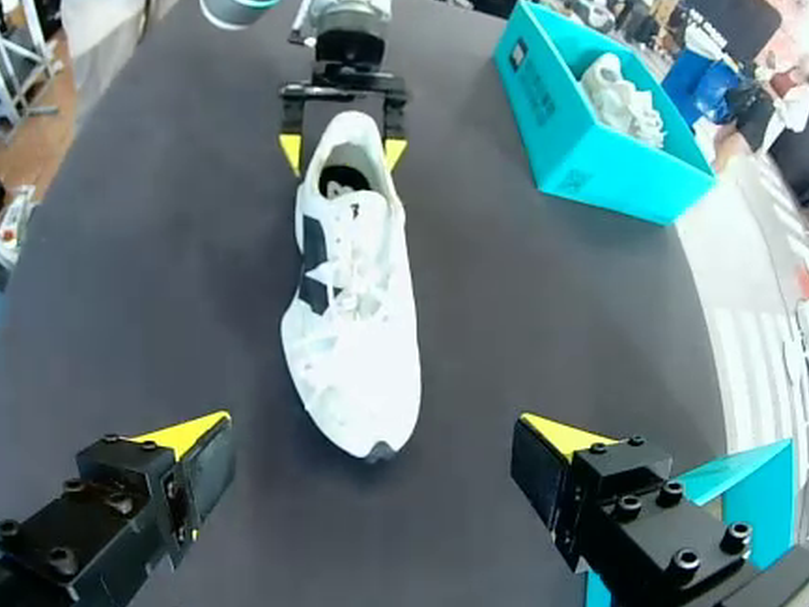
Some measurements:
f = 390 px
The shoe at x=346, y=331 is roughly 0.089m across.
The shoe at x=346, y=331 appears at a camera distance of 0.283m.
